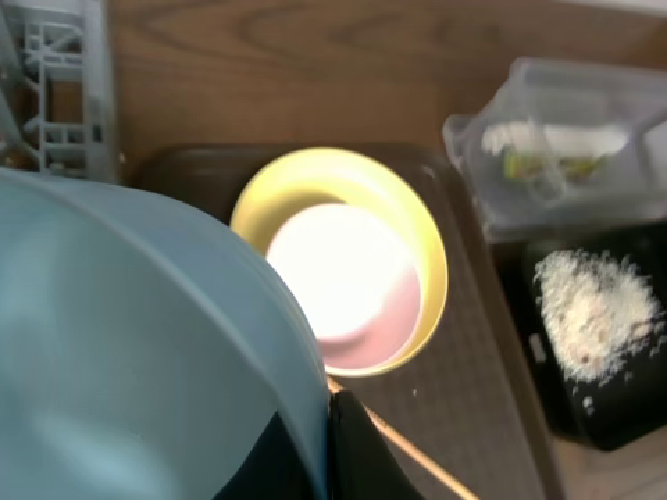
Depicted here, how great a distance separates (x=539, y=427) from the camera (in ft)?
1.28

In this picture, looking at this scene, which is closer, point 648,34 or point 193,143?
point 193,143

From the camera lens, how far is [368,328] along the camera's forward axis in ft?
1.14

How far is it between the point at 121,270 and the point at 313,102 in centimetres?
35.4

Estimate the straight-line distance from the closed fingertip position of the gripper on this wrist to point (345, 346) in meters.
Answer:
0.24

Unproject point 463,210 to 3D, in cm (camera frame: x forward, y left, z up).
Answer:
(44.1, -12.6, 3.9)

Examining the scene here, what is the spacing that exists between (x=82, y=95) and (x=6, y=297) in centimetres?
27.6

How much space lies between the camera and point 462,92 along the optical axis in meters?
0.51

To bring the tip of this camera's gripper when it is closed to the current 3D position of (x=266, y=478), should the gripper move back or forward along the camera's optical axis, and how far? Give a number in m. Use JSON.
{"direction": "back", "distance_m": 0.036}

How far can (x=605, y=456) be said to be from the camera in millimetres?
420

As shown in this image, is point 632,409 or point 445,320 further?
point 632,409

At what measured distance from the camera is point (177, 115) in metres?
0.36

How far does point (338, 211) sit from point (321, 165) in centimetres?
6.4

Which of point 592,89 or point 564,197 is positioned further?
point 592,89

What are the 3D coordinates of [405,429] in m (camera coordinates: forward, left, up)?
(0.347, -0.055, -0.138)

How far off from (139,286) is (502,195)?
42.4 centimetres

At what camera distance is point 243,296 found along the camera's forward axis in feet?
0.25

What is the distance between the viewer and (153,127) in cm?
35.3

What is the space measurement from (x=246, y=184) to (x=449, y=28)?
34.4 cm

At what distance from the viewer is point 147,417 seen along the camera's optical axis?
11.1 centimetres

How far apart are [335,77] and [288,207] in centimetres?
16.0

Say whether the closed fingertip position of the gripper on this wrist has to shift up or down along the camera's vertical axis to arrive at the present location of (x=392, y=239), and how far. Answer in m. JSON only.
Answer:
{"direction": "up", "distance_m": 0.042}

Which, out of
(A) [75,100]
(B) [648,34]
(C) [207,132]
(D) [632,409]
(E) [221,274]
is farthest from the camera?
(B) [648,34]

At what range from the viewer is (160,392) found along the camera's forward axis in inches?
4.34

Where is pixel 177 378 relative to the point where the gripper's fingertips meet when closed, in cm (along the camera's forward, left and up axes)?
(1.4, 3.6, 0.2)

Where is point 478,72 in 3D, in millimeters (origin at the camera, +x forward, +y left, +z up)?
(531, -170, 208)

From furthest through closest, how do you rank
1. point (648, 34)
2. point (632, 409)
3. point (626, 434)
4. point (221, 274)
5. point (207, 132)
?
1. point (648, 34)
2. point (632, 409)
3. point (626, 434)
4. point (207, 132)
5. point (221, 274)
